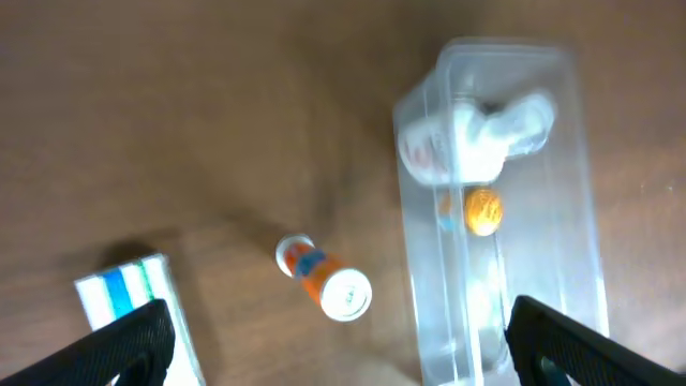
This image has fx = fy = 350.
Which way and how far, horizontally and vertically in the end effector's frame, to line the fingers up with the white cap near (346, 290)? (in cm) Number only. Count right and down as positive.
(+0.2, +5.1)
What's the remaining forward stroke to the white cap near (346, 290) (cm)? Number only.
6.9
